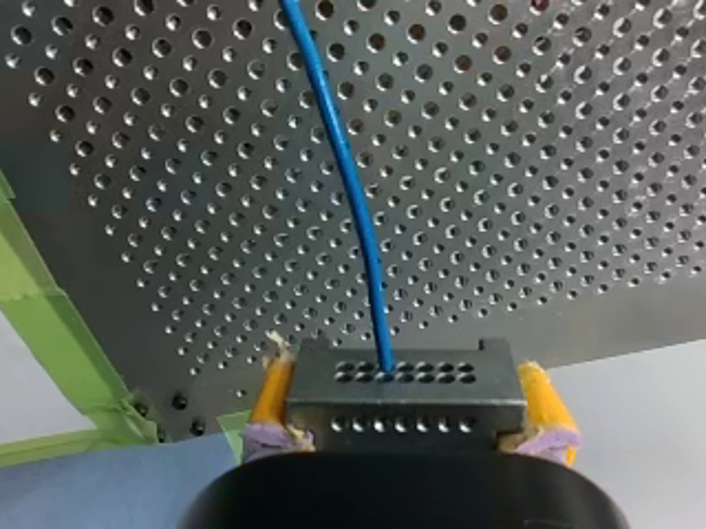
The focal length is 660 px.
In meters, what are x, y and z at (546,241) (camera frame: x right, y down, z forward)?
(0.119, -0.014, 0.402)

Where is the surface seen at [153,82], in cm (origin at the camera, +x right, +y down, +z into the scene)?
(-9.8, -8.9, 33.8)

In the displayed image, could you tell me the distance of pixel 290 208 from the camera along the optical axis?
1.259ft

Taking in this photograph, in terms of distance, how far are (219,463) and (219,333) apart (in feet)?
0.822

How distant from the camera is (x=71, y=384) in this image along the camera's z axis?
46.7 cm

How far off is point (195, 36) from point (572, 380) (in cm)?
34.4

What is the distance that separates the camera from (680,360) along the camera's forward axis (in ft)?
1.548

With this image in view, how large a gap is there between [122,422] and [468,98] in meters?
0.337

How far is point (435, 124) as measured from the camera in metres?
0.354

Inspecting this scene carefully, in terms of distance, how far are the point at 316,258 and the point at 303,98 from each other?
4.00 inches

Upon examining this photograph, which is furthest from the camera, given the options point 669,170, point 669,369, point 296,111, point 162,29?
point 669,369

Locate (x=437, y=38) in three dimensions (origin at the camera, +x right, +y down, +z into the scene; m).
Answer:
(0.042, -0.111, 0.327)

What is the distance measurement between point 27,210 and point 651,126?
34.6 cm

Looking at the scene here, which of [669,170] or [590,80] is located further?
[669,170]

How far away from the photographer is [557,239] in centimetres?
40.3

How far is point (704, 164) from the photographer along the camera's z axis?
1.220 feet

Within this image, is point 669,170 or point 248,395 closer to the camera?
point 669,170

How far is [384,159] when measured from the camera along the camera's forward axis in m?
0.366

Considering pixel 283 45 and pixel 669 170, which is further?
pixel 669 170

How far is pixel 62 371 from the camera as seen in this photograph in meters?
0.459

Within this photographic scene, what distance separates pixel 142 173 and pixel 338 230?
0.112 m

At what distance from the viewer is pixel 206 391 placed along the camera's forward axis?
1.556ft

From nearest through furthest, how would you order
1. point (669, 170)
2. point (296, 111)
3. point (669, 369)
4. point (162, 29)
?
point (162, 29)
point (296, 111)
point (669, 170)
point (669, 369)
